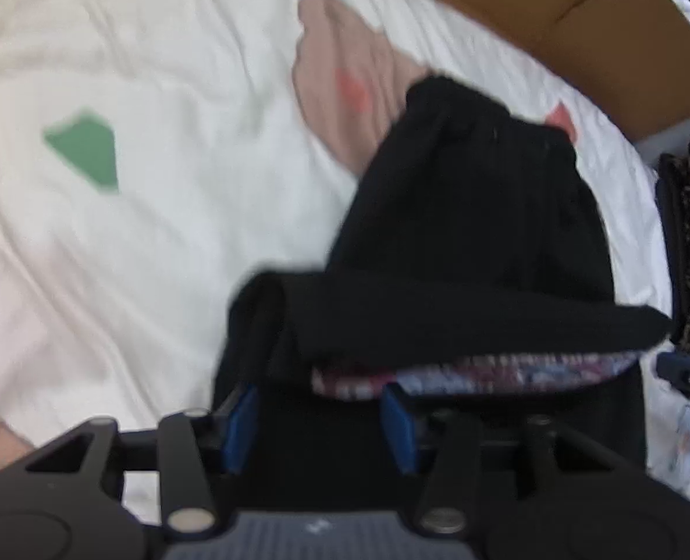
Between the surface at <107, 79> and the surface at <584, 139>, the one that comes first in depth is the surface at <107, 79>.
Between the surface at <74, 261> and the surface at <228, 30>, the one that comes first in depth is the surface at <74, 261>.
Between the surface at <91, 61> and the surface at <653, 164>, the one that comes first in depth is the surface at <91, 61>.
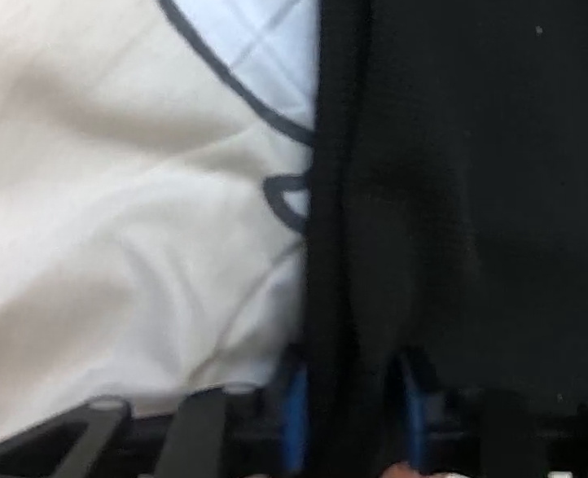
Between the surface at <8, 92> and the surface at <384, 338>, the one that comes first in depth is the surface at <8, 92>.
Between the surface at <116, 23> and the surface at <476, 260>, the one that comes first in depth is the surface at <116, 23>.
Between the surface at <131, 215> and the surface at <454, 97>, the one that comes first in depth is the surface at <131, 215>.
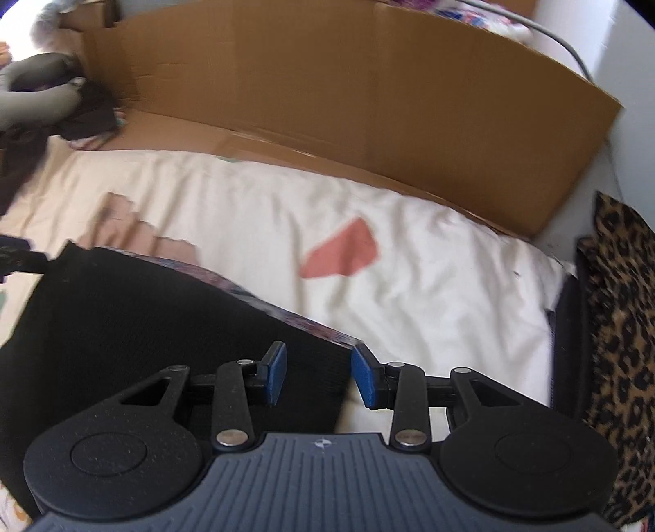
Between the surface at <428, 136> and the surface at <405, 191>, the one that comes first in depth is the surface at <428, 136>.
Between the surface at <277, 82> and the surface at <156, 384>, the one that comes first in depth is the surface at <156, 384>.
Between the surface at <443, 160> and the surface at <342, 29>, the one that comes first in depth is the surface at <342, 29>.
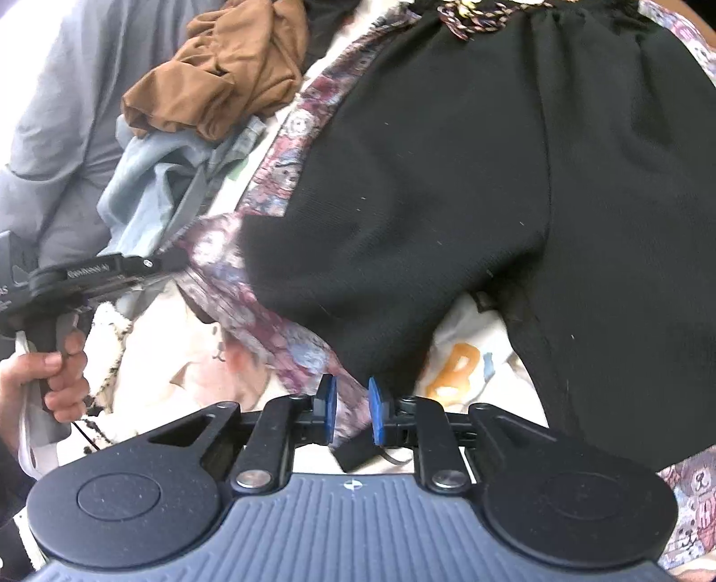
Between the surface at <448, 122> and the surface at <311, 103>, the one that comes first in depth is the surface at <448, 122>.
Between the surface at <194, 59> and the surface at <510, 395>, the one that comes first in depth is the surface at <510, 395>.
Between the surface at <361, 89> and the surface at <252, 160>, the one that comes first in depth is the surface at <361, 89>.
